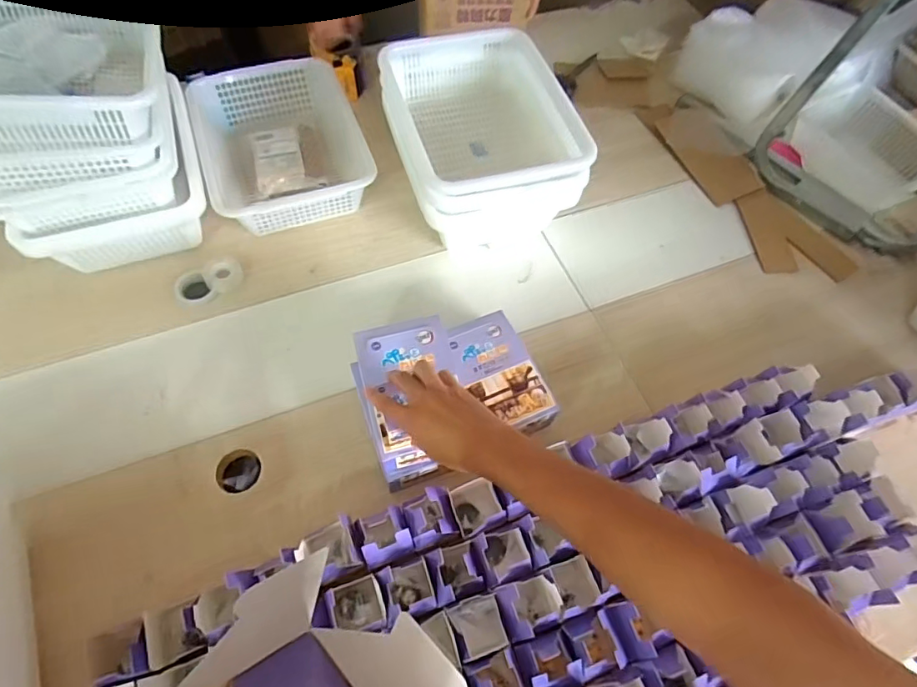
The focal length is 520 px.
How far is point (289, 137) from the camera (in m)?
0.890
